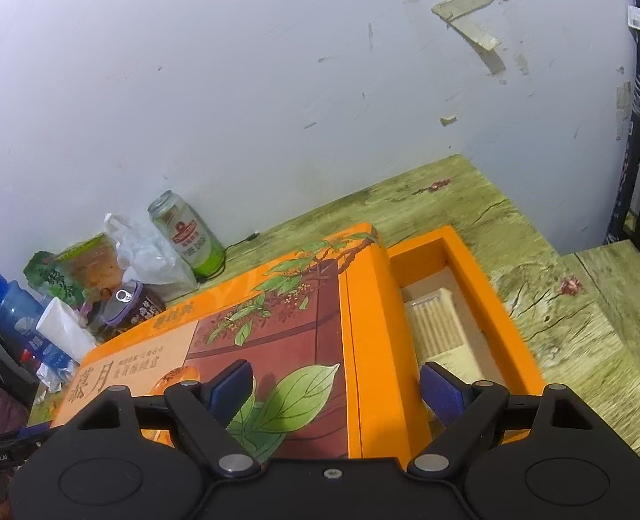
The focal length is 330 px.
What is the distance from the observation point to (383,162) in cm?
54.6

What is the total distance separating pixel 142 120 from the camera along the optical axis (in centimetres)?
45.1

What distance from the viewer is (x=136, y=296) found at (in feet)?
1.663

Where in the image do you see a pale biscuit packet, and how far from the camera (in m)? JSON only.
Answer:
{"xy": [437, 325], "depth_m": 0.267}

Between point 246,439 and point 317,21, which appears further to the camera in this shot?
point 317,21

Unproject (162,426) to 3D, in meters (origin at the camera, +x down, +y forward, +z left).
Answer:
(0.048, 0.081, 0.047)

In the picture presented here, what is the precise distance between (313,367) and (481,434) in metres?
0.095

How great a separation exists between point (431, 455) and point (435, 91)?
543 millimetres

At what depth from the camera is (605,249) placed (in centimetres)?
59.3

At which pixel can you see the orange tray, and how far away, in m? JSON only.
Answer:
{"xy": [481, 294], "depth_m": 0.266}

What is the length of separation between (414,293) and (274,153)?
319 millimetres

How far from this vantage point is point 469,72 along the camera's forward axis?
1.452ft

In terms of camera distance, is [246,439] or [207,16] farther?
[207,16]

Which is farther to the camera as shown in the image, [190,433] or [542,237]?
[542,237]

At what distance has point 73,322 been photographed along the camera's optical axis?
51.3 cm

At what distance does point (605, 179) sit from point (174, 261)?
3.151ft

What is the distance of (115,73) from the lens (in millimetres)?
391

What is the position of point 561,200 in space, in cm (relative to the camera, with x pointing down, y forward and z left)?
(-14.8, 60.8, -55.1)

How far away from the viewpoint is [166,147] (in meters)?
0.487
